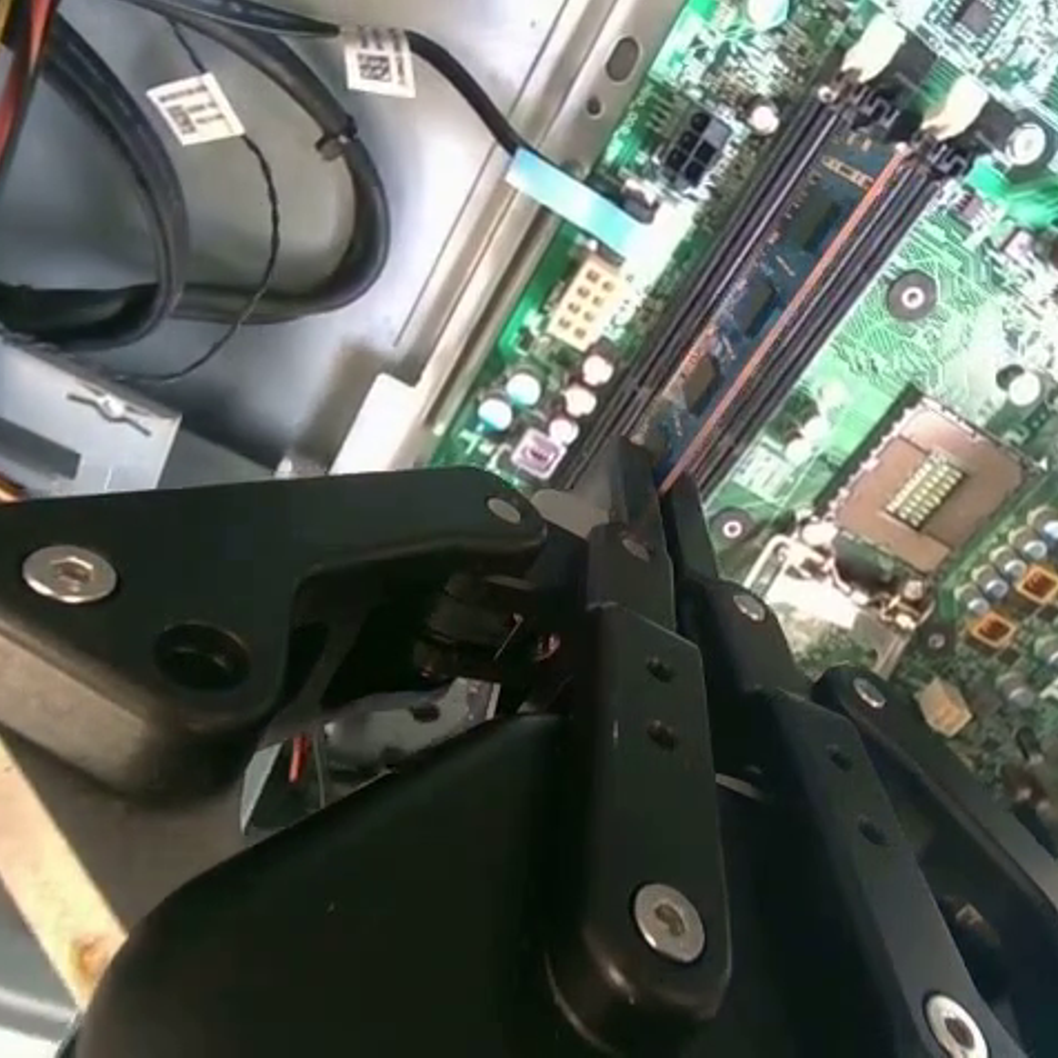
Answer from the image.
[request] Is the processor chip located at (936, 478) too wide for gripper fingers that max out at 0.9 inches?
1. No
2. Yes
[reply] 2
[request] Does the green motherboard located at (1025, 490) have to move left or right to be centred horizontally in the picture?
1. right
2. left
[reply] 2
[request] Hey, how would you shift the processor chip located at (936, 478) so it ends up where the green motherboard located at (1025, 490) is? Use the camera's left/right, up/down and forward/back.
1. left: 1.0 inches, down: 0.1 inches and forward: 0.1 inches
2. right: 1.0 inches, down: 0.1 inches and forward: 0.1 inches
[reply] 2
